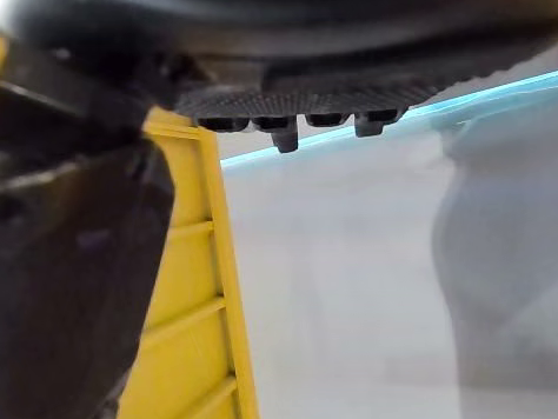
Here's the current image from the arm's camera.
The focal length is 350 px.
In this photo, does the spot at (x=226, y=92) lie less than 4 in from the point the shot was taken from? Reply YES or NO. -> YES.
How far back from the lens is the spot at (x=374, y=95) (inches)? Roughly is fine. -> Close to 3 in.
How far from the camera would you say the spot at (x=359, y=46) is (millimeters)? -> 56 mm or so.
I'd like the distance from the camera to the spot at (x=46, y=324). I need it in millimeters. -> That's 53 mm.
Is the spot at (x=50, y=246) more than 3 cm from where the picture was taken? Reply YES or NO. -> YES.
